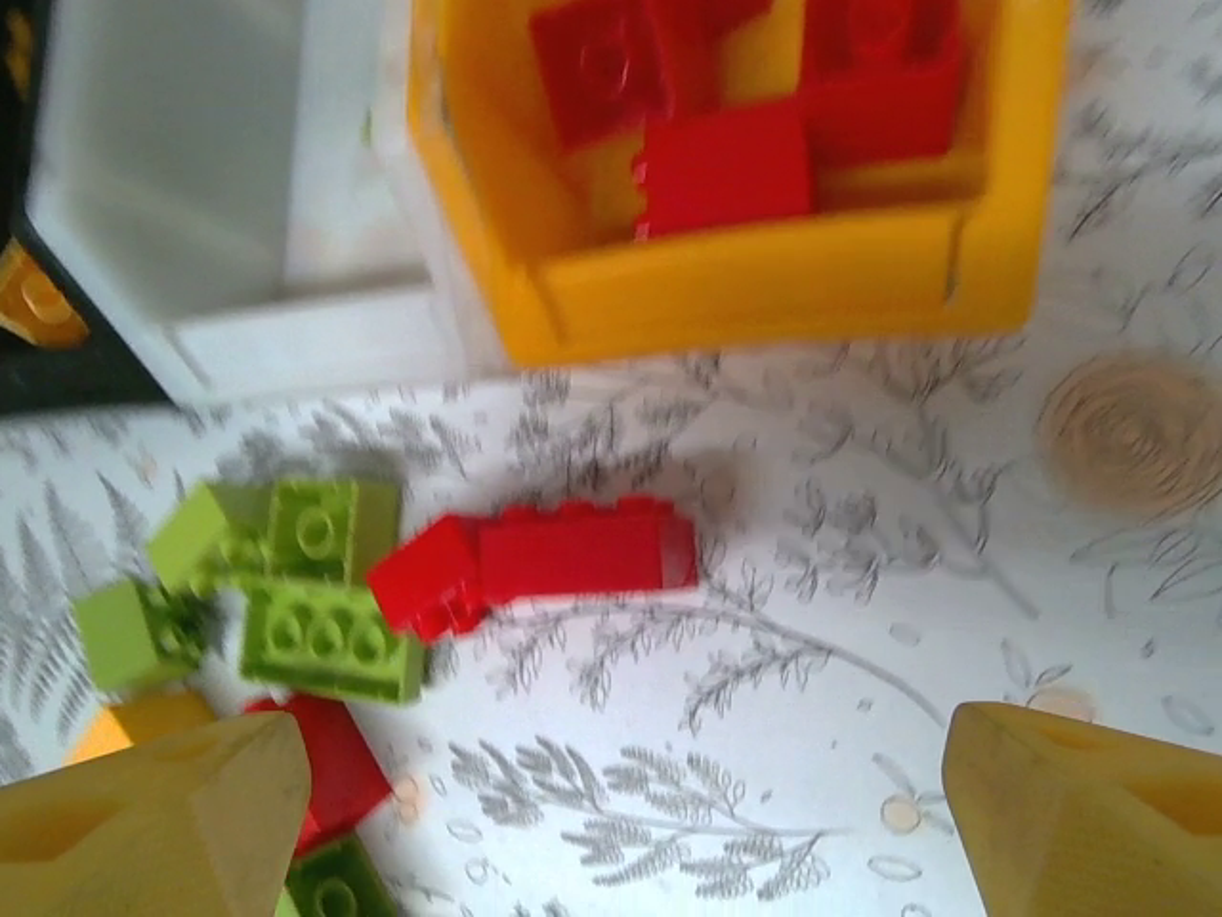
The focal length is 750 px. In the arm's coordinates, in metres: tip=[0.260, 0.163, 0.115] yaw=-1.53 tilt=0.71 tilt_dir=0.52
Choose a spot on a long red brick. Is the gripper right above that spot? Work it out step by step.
Long red brick: pixel (583, 551)
Going straight down, the gripper lands at: (774, 662)
Error right in the image ≈ -0.038 m
Error up in the image ≈ 0.029 m
Image right, in the arm's axes = (cos(yaw), sin(yaw)) = (cos(-1.53), sin(-1.53)) = (0.041, -0.999)
Image up, in the arm's axes = (-sin(yaw), cos(yaw)) = (0.999, 0.041)
Move = error right · image right + error up · image up = -0.038 · (0.041, -0.999) + 0.029 · (0.999, 0.041) = (0.027, 0.039) m
New position = tip + move = (0.260, 0.163) + (0.027, 0.039) = (0.287, 0.202) m
Length of the move = √(0.027² + 0.039²) = 0.047 m
Lined up (within 0.02 m)? 0.047 ≥ 0.02, so no
